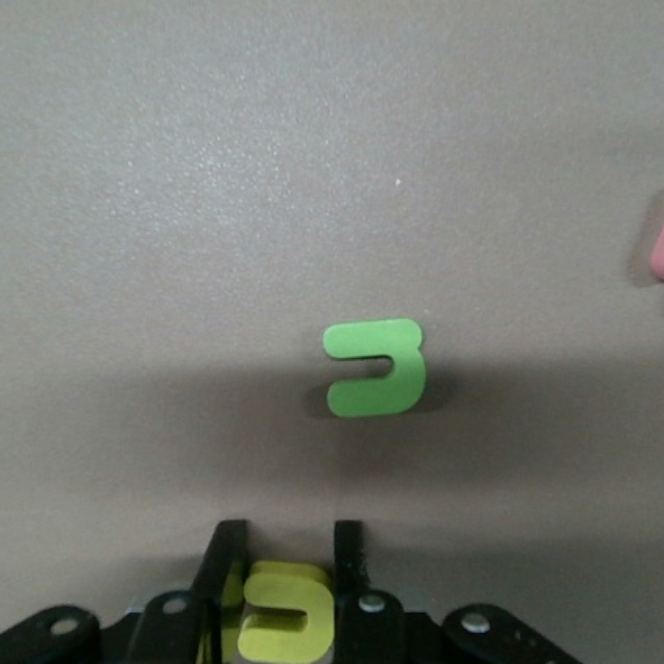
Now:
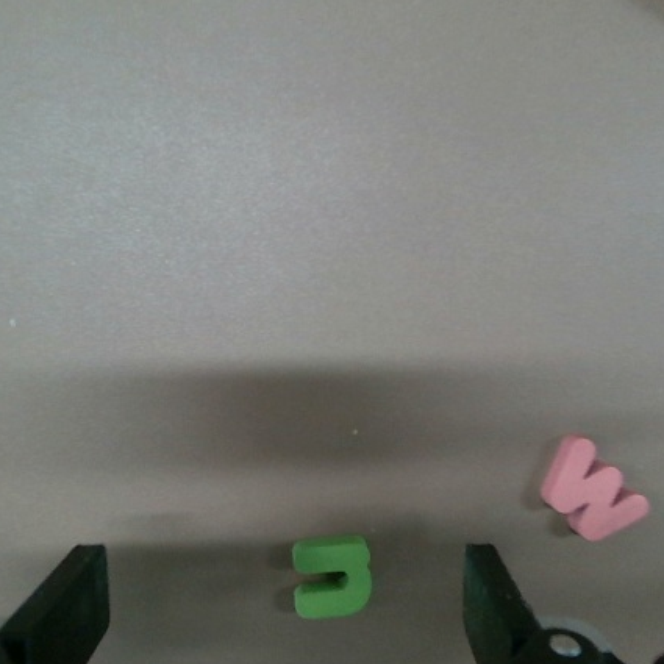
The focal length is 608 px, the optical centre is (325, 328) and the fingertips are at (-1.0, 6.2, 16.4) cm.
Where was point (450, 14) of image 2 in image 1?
out of view
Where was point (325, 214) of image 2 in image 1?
out of view
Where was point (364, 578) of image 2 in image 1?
[416, 365]
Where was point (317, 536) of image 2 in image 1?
[353, 320]
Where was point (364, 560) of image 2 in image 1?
[414, 339]
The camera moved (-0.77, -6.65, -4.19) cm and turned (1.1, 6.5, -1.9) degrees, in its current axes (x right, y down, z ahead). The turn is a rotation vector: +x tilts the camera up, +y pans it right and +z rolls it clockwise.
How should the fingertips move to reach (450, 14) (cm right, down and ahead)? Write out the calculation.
In image 1: out of view, so can't triangulate
Depth by eye: about 19.1 cm
Right of the camera: about 4.0 cm
Down from the camera: about -10.0 cm
From the fingertips = (right, down, depth) - fingertips = (4.0, -10.0, 19.1) - (-1.0, 6.2, 16.4) = (5.0, -16.2, 2.7) cm
Between the fingers? no
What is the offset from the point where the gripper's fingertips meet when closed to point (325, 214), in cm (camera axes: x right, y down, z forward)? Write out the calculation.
In image 1: out of view, so can't triangulate
Depth by eye: about 18.9 cm
Right of the camera = (x - centre x) * depth / focal length = (325 - 325) * 18.9 / 608 = 0.0 cm
Down from the camera = (y - centre y) * depth / focal length = (214 - 328) * 18.9 / 608 = -3.5 cm
From the fingertips = (right, down, depth) - fingertips = (0.0, -3.5, 18.9) - (-1.0, 6.2, 16.4) = (1.0, -9.7, 2.5) cm
Between the fingers? no
